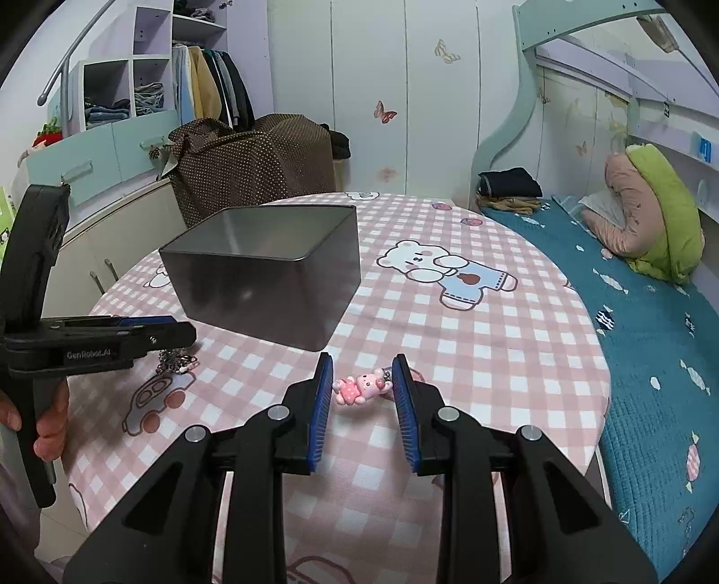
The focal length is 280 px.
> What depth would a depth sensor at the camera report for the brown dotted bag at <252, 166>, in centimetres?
76.1 cm.
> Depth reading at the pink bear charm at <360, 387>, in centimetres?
11.8 cm.
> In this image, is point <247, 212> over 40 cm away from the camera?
No.
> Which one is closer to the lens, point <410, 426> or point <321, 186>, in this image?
Point <410, 426>.
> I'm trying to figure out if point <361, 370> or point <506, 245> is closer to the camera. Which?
Point <361, 370>.
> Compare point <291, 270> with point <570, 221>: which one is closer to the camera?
Point <291, 270>.
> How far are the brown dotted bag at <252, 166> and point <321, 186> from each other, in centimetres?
36.7 cm.
